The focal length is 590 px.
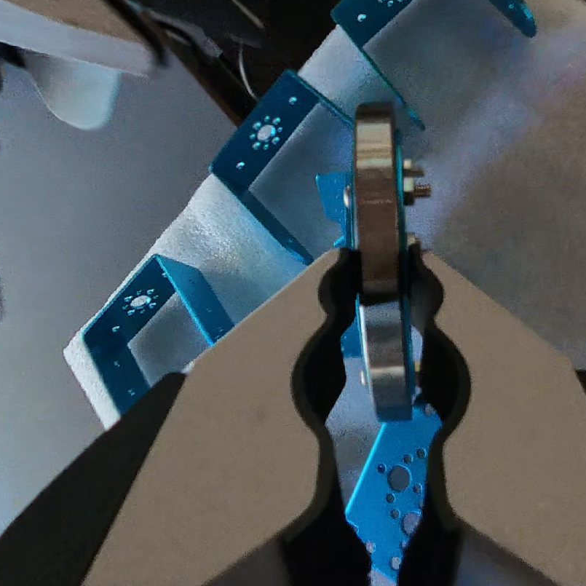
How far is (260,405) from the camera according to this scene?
90 mm

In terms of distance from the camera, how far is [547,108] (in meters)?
0.21

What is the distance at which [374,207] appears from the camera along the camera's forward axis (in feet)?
0.44

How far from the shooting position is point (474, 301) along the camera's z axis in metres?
0.11

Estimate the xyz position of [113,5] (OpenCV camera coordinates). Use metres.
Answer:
(-0.032, -0.054, 0.121)

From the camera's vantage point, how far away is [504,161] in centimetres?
21.9

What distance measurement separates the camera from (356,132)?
0.485ft

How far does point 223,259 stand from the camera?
28.4 centimetres

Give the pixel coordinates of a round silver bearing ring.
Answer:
[378,224]

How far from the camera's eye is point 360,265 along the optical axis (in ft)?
0.44
